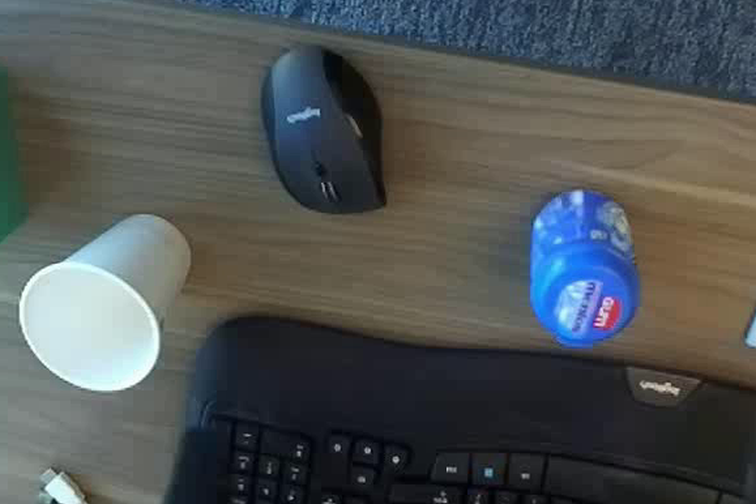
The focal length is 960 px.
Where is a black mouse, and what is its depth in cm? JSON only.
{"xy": [321, 131], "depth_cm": 54.9}
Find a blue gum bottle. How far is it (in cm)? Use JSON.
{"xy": [582, 269], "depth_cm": 49.4}
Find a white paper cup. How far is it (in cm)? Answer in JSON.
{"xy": [145, 261], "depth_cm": 58.0}
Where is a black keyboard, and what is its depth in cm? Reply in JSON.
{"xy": [400, 378], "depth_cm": 64.1}
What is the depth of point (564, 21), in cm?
121.2
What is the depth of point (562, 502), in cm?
62.5
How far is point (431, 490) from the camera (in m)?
0.645
